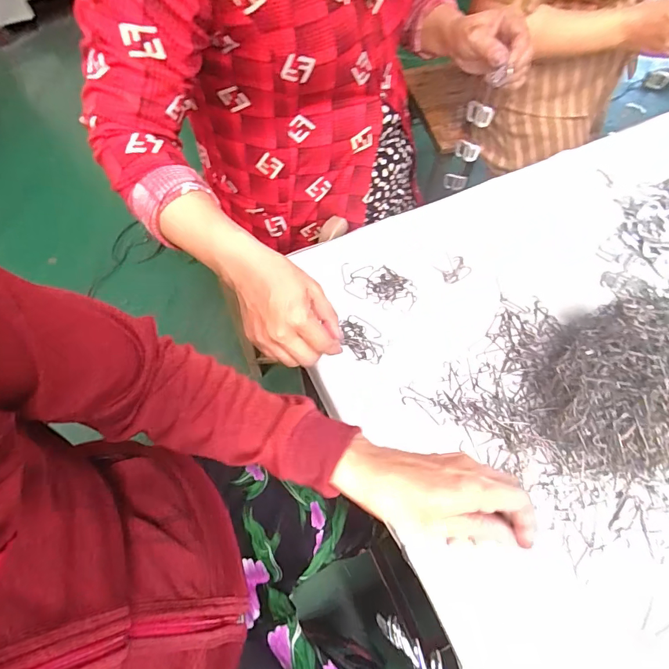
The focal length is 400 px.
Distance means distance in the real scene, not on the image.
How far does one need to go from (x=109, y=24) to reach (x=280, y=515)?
1.739 ft

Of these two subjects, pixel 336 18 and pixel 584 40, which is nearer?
pixel 336 18

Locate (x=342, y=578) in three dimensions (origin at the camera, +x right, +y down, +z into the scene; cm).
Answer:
(2.2, 63.4, 104.7)

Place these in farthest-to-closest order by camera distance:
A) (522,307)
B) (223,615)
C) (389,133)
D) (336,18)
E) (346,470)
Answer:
1. (389,133)
2. (522,307)
3. (336,18)
4. (223,615)
5. (346,470)

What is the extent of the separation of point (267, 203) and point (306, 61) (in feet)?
0.657

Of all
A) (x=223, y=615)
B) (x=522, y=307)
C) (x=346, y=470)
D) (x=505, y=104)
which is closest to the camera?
(x=346, y=470)

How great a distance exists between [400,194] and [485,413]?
16.37 inches

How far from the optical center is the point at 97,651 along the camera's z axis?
21.0cm

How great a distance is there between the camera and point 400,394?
45.3 cm

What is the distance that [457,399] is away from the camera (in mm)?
450

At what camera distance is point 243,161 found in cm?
56.0

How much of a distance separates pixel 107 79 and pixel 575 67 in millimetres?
815

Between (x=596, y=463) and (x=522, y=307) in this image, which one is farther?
(x=522, y=307)

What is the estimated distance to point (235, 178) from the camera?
1.922 ft

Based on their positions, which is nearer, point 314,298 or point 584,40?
point 314,298

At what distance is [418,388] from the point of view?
0.455 meters

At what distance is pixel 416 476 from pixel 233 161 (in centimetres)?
49.0

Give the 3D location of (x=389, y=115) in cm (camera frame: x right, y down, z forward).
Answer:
(7.7, -30.5, 56.2)

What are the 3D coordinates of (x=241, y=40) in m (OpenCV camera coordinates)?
(-0.093, -0.294, 0.404)

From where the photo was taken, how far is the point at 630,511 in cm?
39.5

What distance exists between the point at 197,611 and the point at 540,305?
48.7 centimetres

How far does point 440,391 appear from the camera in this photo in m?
0.453

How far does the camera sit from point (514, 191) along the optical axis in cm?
59.9
